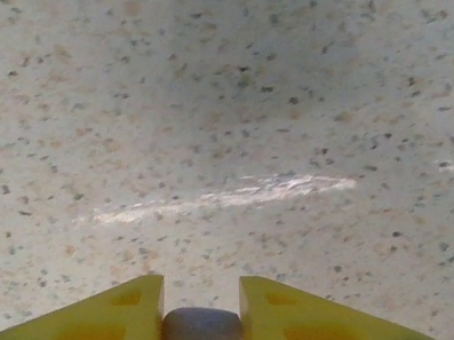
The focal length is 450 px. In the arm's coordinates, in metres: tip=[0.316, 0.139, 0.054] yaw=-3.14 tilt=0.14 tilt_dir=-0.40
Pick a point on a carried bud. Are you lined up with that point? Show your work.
Carried bud: at (197, 339)
Going straight down, the gripper lands at: (202, 298)
Error right in the image ≈ 0.000 m
Error up in the image ≈ -0.005 m
Image right, in the arm's axes = (cos(yaw), sin(yaw)) = (cos(-3.14), sin(-3.14)) = (-1.000, -0.002)
Image up, in the arm's axes = (-sin(yaw), cos(yaw)) = (0.002, -1.000)
Move = error right * image right + error up * image up = 0.000 * (-1.000, -0.002) + (-0.005) * (0.002, -1.000) = (0.000, 0.005) m
New position = tip + move = (0.316, 0.139) + (0.000, 0.005) = (0.316, 0.144) m
Length of the move = sqrt(0.000^2 + 0.005^2) = 0.005 m
Lined up (within 0.02 m)? 0.005 < 0.02, so yes
